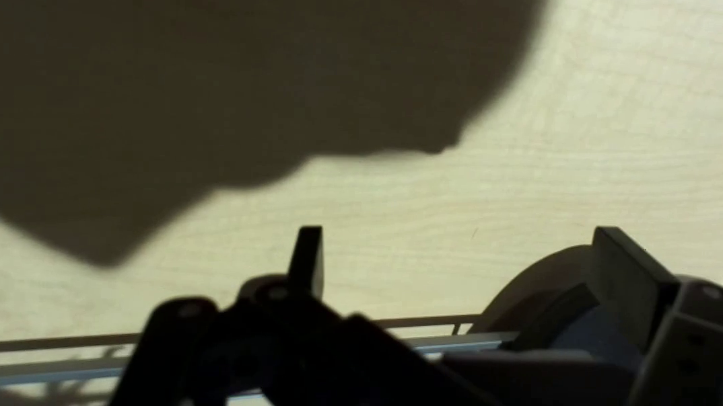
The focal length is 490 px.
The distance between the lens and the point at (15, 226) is 23.3 cm.
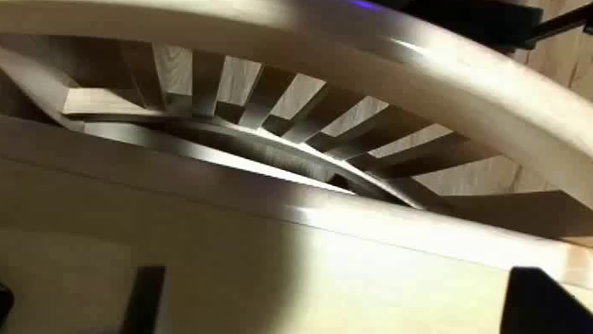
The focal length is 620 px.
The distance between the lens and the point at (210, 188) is 41.1 cm.
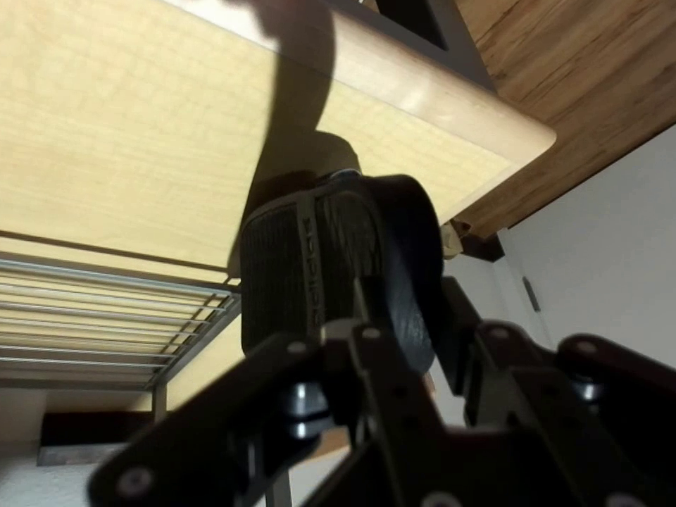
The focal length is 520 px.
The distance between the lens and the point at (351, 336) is 12.7 cm.
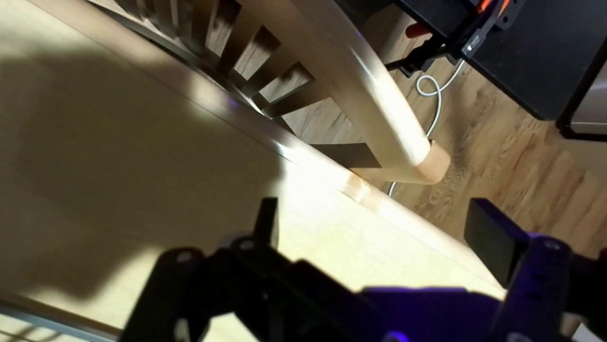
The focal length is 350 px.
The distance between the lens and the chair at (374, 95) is 26.8 cm.
